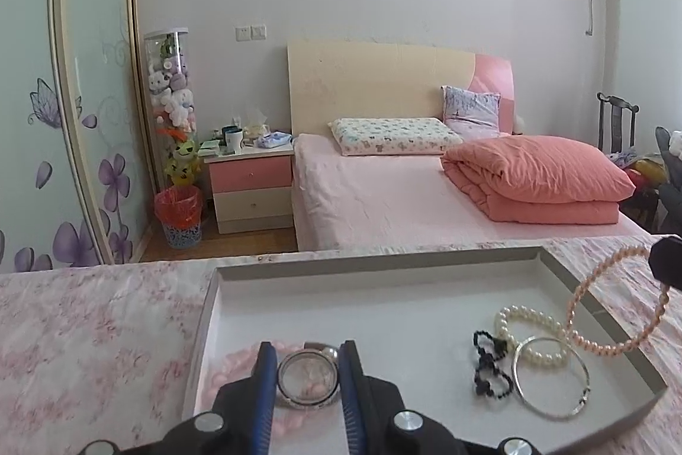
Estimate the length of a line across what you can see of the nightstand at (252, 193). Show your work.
Real size ≈ 46.0 cm
Endpoints: (247, 146), (256, 229)
Size in pixels = √((256 - 247)² + (229 - 146)²) = 83 px
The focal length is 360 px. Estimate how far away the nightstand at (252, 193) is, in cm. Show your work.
Distance = focal length · real size / size in pixels = 360 · 46.0 / 83 = 199.5 cm
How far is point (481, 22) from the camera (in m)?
1.775
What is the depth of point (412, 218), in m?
1.140
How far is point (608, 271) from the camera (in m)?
0.334
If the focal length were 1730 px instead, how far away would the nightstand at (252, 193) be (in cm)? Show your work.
Distance = focal length · real size / size in pixels = 1730 · 46.0 / 83 = 958.8 cm
